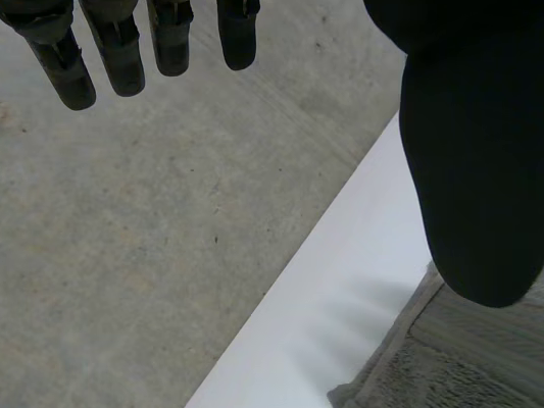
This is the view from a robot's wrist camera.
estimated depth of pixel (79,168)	19 in
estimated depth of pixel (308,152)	22 in
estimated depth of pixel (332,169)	23 in
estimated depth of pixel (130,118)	20 in
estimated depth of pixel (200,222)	21 in
